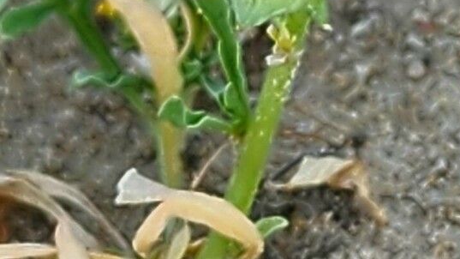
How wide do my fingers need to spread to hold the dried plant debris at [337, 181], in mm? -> 4
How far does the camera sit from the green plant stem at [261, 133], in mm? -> 215
